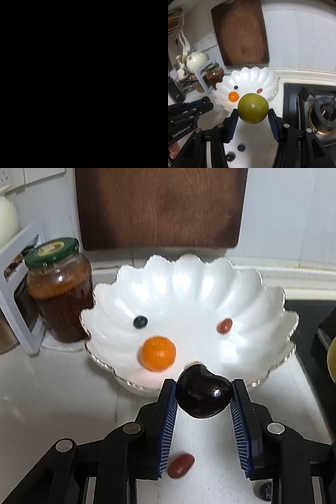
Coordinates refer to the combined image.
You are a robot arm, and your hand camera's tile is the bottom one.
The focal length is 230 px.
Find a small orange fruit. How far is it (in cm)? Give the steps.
Position in the image: (158, 353)
Opposite edges: (139, 348), (175, 360)
Span in pixels = √((175 - 139)² + (360 - 348)²) = 38 px
Real span ≈ 4.6 cm
Distance from the camera = focal length · real span / span in pixels = 230 · 4.6 / 38 = 27.8 cm
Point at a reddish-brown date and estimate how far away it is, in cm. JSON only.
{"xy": [226, 326], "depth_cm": 33.7}
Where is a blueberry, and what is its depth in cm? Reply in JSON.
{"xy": [141, 321], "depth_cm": 33.6}
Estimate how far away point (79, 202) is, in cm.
28.7
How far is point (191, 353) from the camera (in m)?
0.313
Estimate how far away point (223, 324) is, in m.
0.339
